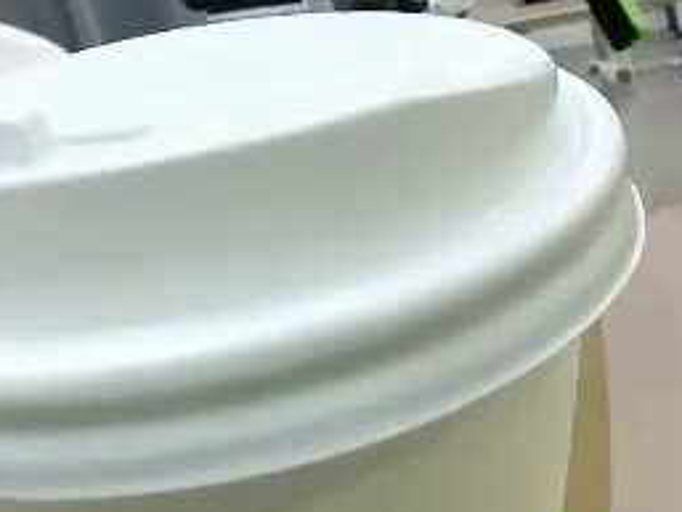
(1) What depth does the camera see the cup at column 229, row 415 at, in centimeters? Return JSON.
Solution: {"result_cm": 5.9}
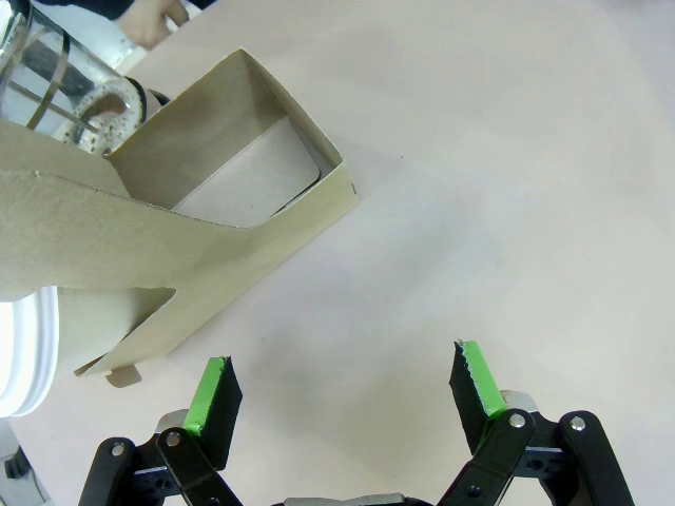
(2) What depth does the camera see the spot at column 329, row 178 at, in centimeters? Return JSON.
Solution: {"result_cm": 18.2}
